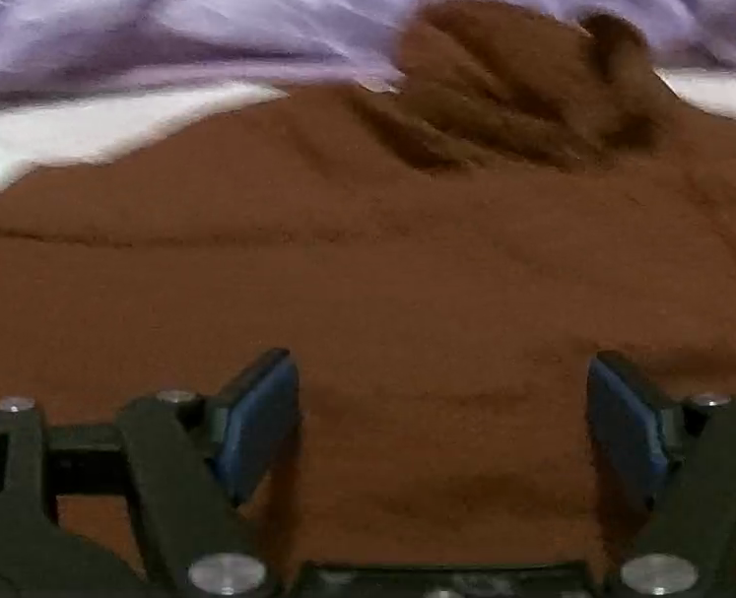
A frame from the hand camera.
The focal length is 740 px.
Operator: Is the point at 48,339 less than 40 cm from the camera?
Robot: yes
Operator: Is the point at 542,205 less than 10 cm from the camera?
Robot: no
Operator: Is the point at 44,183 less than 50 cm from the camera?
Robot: yes
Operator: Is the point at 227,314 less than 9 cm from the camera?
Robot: no
